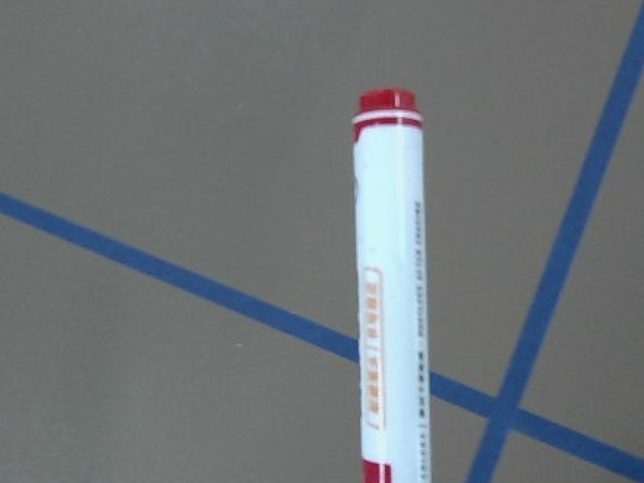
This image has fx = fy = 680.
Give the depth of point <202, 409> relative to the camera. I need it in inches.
It's about 13.0 inches away.
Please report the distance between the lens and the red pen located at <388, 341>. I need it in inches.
Estimated at 5.3 inches.
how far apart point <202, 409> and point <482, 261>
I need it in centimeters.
Somewhere around 15.2 centimeters.
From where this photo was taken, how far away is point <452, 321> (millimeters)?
Roughly 306 millimeters from the viewpoint.
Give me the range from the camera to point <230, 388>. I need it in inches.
The depth is 12.9 inches.
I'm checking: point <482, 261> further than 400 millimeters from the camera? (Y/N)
N
